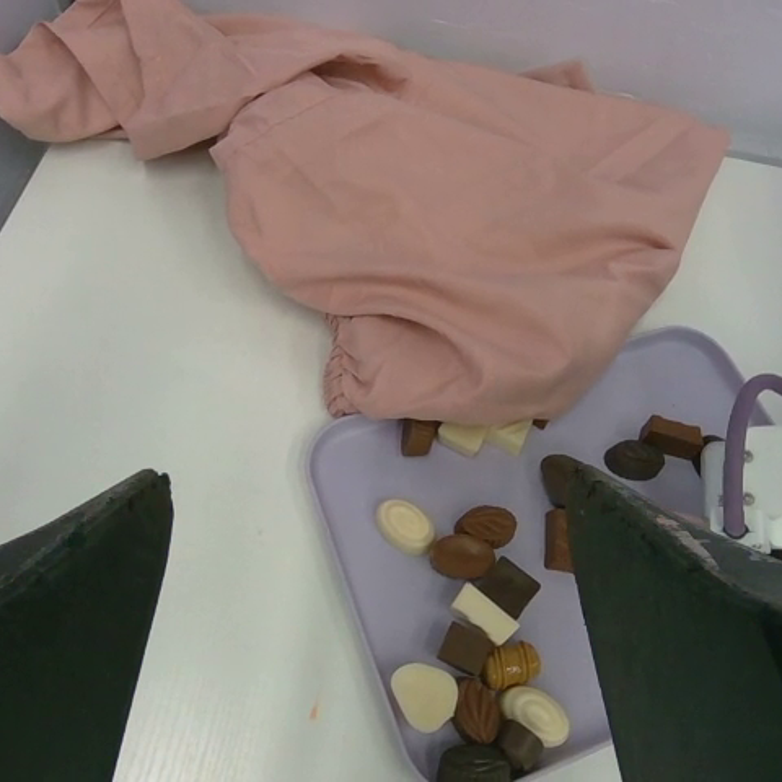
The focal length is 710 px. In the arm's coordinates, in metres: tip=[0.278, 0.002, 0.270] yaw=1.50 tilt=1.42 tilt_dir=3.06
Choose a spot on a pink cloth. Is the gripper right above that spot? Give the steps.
Pink cloth: pixel (463, 199)
Spot straight below the gripper: (331, 681)
Gap right in the picture ≈ 0.081 m
Gap up in the picture ≈ 0.304 m
Picture right, in the arm's axes = (cos(yaw), sin(yaw)) = (cos(1.50), sin(1.50)) = (0.071, 0.997)
Picture up, in the arm's axes = (-sin(yaw), cos(yaw)) = (-0.997, 0.071)
Move = gap right · picture right + gap up · picture up = 0.081 · (0.071, 0.997) + 0.304 · (-0.997, 0.071) = (-0.297, 0.102) m
New position = tip + move = (0.278, 0.002) + (-0.297, 0.102) = (-0.019, 0.104) m
Distance to move = √((-0.297)² + 0.102²) = 0.314 m
Lined up (within 0.02 m)? 0.314 ≥ 0.02, so no
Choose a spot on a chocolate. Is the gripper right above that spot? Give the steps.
Chocolate: pixel (487, 522)
Spot straight below the gripper: (331, 681)
Gap right in the picture ≈ 0.088 m
Gap up in the picture ≈ 0.085 m
Picture right, in the arm's axes = (cos(yaw), sin(yaw)) = (cos(1.50), sin(1.50)) = (0.071, 0.997)
Picture up, in the arm's axes = (-sin(yaw), cos(yaw)) = (-0.997, 0.071)
Move = gap right · picture right + gap up · picture up = 0.088 · (0.071, 0.997) + 0.085 · (-0.997, 0.071) = (-0.078, 0.094) m
New position = tip + move = (0.278, 0.002) + (-0.078, 0.094) = (0.200, 0.096) m
Distance to move = √((-0.078)² + 0.094²) = 0.122 m
Lined up (within 0.02 m)? 0.122 ≥ 0.02, so no
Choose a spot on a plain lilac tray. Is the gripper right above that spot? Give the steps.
Plain lilac tray: pixel (673, 378)
Spot straight below the gripper: (331, 681)
Gap right in the picture ≈ 0.231 m
Gap up in the picture ≈ 0.198 m
Picture right, in the arm's axes = (cos(yaw), sin(yaw)) = (cos(1.50), sin(1.50)) = (0.071, 0.997)
Picture up, in the arm's axes = (-sin(yaw), cos(yaw)) = (-0.997, 0.071)
Move = gap right · picture right + gap up · picture up = 0.231 · (0.071, 0.997) + 0.198 · (-0.997, 0.071) = (-0.181, 0.244) m
New position = tip + move = (0.278, 0.002) + (-0.181, 0.244) = (0.097, 0.246) m
Distance to move = √((-0.181)² + 0.244²) = 0.304 m
Lined up (within 0.02 m)? 0.304 ≥ 0.02, so no
